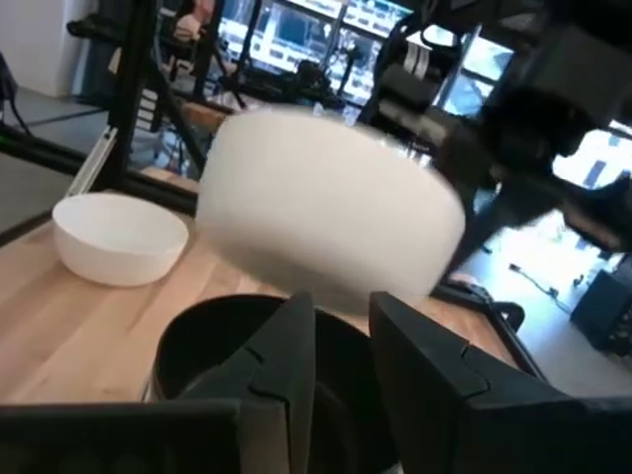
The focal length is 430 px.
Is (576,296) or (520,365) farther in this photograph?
(576,296)

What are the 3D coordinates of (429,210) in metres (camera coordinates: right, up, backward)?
(0.053, 0.013, -0.198)

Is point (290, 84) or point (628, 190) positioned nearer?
point (628, 190)

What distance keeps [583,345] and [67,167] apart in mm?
3565

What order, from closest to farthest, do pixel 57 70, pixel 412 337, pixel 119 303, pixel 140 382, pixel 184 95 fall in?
pixel 412 337
pixel 140 382
pixel 119 303
pixel 184 95
pixel 57 70

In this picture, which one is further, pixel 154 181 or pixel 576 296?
pixel 576 296

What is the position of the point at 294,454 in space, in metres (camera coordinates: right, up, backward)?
(-0.003, -0.034, -0.066)

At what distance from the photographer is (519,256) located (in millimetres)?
4541

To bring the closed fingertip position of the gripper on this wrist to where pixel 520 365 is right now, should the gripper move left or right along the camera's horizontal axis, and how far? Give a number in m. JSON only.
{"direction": "right", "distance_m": 0.313}

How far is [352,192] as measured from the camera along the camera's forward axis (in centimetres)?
18.8

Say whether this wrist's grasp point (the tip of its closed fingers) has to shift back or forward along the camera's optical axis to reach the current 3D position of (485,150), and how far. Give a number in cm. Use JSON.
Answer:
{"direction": "forward", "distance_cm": 13.6}

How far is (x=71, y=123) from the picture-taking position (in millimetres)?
3420

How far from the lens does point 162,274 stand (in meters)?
0.541

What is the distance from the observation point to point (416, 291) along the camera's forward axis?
0.209 m

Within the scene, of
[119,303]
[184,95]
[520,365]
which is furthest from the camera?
[184,95]

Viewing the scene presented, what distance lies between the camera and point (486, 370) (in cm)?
6.8

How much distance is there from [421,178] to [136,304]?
1.309 ft

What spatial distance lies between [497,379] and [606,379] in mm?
3411

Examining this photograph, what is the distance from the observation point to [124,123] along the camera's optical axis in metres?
0.699

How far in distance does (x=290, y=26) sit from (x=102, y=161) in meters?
3.036

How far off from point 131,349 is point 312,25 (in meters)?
3.393

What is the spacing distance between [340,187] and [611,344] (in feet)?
12.483

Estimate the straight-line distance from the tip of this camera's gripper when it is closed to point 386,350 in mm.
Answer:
19

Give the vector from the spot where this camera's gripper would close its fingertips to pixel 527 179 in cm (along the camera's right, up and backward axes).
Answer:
(11.2, 5.1, -13.6)

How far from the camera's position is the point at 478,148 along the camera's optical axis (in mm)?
246

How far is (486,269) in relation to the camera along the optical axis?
13.076 feet

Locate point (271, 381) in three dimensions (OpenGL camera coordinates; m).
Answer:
(-0.006, -0.021, -0.062)
